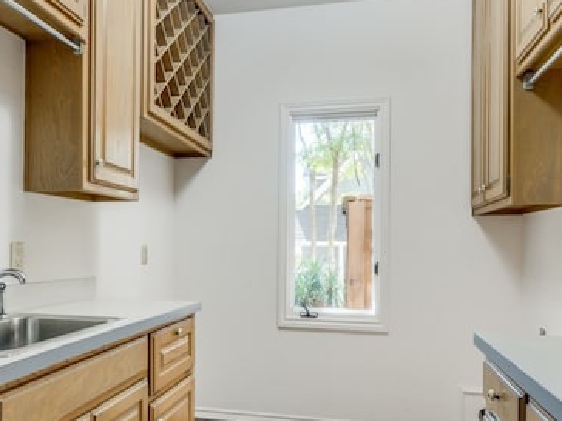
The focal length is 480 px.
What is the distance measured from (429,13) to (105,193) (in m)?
2.25

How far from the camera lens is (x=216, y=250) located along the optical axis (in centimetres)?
315

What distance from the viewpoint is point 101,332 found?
51.6 inches

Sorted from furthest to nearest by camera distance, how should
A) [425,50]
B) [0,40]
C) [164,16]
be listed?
[425,50], [164,16], [0,40]

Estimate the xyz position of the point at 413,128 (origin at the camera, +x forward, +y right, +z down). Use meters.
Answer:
(2.98, 0.79, -0.48)

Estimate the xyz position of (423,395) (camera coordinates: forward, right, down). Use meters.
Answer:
(2.82, 0.86, 1.12)

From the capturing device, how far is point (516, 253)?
9.25ft

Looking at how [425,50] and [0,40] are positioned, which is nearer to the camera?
[0,40]

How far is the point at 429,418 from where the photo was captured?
2800 millimetres

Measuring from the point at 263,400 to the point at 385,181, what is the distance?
160 cm

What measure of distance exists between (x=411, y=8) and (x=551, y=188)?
60.0 inches

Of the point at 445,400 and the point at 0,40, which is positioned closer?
the point at 0,40

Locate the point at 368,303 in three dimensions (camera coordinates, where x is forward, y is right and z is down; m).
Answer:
(3.03, 0.55, 0.60)

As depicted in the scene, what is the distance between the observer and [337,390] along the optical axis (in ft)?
9.60

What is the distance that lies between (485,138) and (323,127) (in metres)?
1.01

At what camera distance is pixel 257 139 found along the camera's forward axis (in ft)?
10.4

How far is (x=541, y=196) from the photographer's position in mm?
2098

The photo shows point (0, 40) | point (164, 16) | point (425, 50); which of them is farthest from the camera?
point (425, 50)

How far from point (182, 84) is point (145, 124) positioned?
0.53 meters

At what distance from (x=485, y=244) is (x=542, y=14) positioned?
1405mm

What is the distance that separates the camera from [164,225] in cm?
306

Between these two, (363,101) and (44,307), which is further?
(363,101)

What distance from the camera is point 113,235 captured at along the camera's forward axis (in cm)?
242
